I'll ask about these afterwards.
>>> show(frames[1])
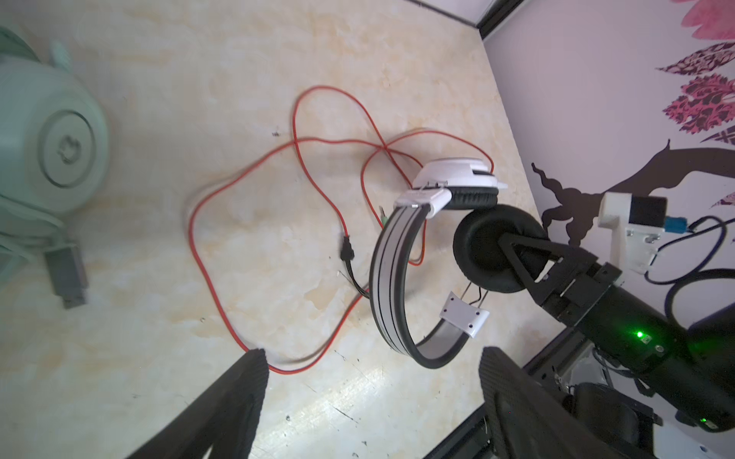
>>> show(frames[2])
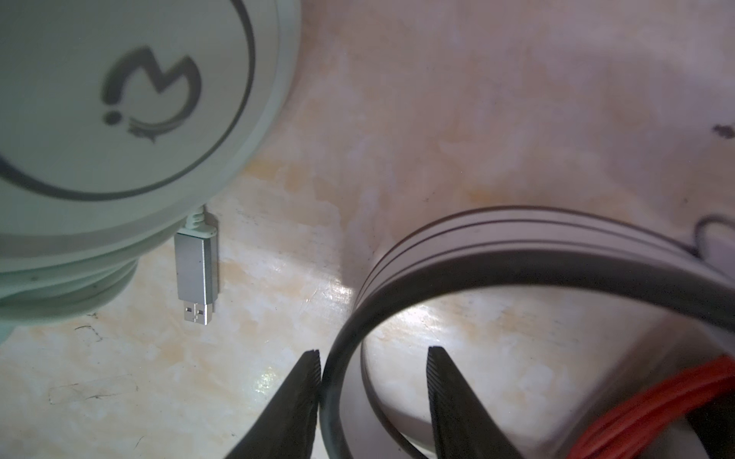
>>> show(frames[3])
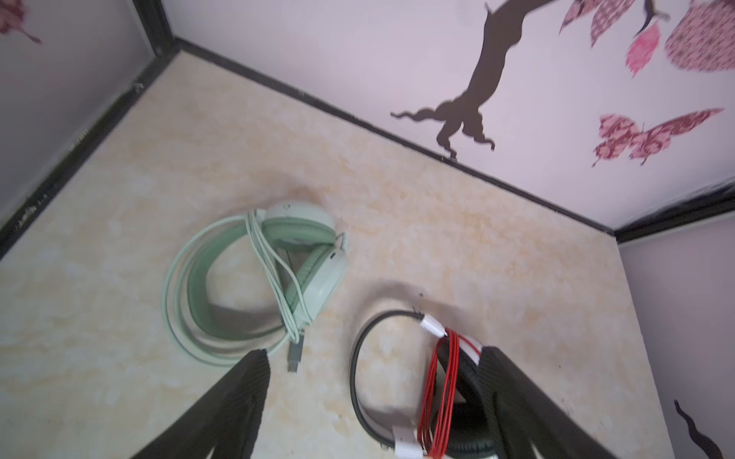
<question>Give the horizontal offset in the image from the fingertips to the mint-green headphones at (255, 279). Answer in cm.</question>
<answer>16.5 cm left</answer>
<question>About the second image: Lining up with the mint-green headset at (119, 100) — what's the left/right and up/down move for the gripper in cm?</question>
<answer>4.4 cm left, 8.5 cm up</answer>
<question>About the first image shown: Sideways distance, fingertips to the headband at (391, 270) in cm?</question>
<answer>1.8 cm right</answer>
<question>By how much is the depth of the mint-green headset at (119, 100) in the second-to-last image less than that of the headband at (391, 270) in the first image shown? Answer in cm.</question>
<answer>15.5 cm</answer>
